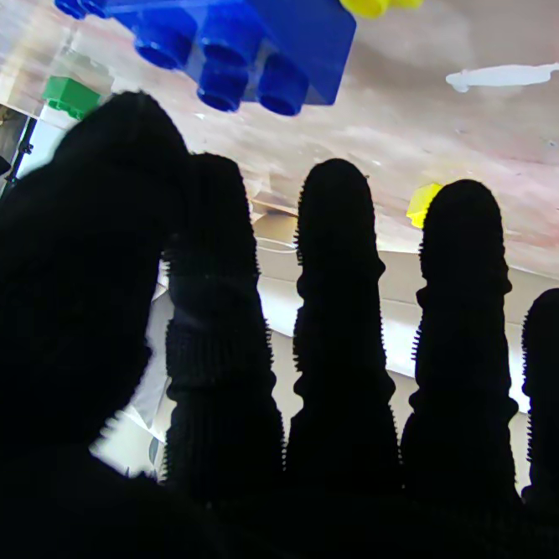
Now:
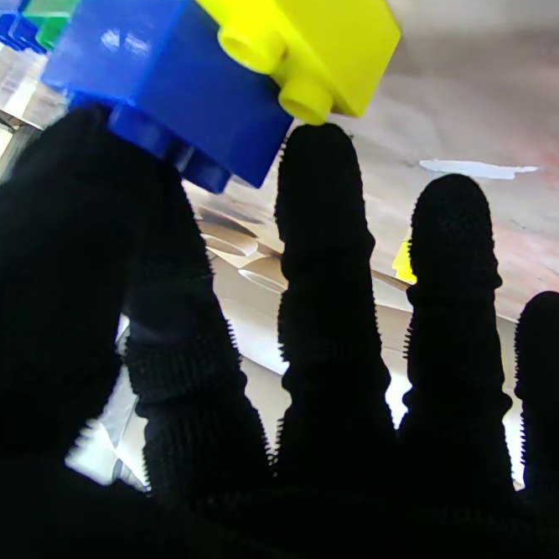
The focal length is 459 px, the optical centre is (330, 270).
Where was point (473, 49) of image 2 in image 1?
out of view
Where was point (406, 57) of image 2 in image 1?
out of view
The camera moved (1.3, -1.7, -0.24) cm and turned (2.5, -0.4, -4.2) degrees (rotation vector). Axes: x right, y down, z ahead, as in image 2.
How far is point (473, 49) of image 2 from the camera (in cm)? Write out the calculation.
In image 1: out of view, so can't triangulate
Estimated depth ≈ 8.6 cm
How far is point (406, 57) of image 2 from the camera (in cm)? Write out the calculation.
In image 1: out of view, so can't triangulate
Estimated depth ≈ 9.7 cm
